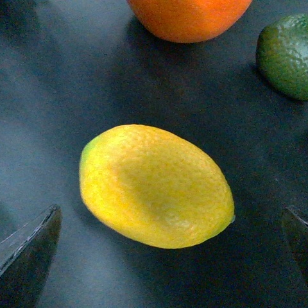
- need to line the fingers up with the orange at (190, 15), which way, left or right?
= right
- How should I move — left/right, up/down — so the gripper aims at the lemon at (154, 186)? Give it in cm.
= left 0.5, up 0.2
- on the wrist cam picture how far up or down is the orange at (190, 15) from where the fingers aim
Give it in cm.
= up 6.7
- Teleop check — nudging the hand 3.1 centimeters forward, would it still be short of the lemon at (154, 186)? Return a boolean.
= false
